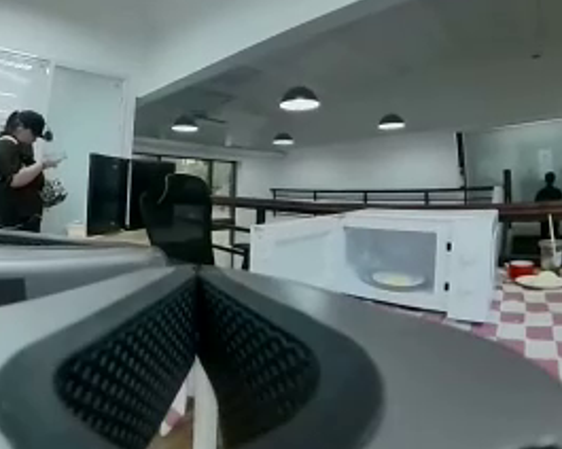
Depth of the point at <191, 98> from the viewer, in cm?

578 centimetres

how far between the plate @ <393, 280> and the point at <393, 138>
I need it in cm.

573 centimetres

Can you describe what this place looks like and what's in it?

It's a bright indoor room with white walls, a dark railing and several dome-shaped lamps hanging from the ceiling. A white microwave stands on a table with a red and white checked cloth, and the dark gripper fills the foreground. A person in dark clothes stands at the left, near some black screens and a black chair.

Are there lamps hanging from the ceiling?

Yes, several dark dome-shaped ones.

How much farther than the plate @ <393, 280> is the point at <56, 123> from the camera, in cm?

174 centimetres

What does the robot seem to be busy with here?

Probably heating food in a microwave

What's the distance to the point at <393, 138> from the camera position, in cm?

616 centimetres

